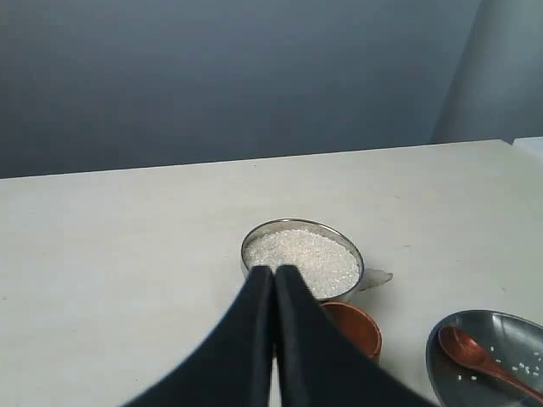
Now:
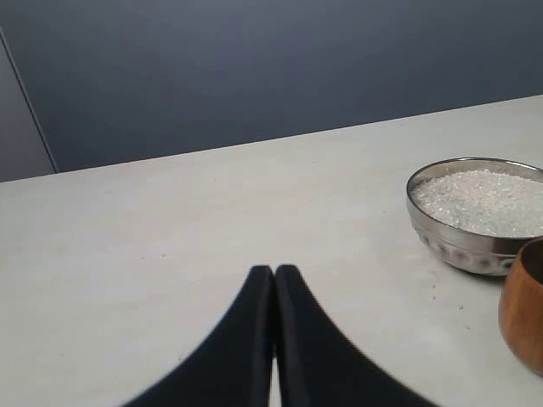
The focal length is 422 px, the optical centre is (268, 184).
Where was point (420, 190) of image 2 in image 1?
[253, 246]
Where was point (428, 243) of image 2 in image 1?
hidden
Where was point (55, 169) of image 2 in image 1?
out of view
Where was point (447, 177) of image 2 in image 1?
[276, 234]
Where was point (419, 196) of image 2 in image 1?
[251, 253]
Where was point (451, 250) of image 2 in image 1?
hidden
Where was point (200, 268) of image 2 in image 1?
[42, 314]
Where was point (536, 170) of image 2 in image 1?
[338, 235]
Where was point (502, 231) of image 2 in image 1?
hidden
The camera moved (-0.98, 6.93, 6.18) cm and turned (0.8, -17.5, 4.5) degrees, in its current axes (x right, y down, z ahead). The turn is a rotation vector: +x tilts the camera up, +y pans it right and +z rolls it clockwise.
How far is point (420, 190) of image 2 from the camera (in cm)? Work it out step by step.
In image 1: (253, 246)
Lens distortion: small
Without the rotation = (253, 246) rotated by (-0.8, 17.5, -4.5) degrees = (390, 250)
Disparity in y = 250 − 190 = 60 px
Pixels from centre = 250 − 184 = 66 px
Depth = (focal length × move down − pixels from centre × move ahead) / disparity = (422 × 6.93 − 66 × 6.18) / 60 = (2924.46 − 407.88) / 60 = 2516.58 / 60 = 41.9 cm
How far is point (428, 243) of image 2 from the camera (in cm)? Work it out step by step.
In image 1: hidden, so can't triangulate
Estimated depth ≈ 37.5 cm
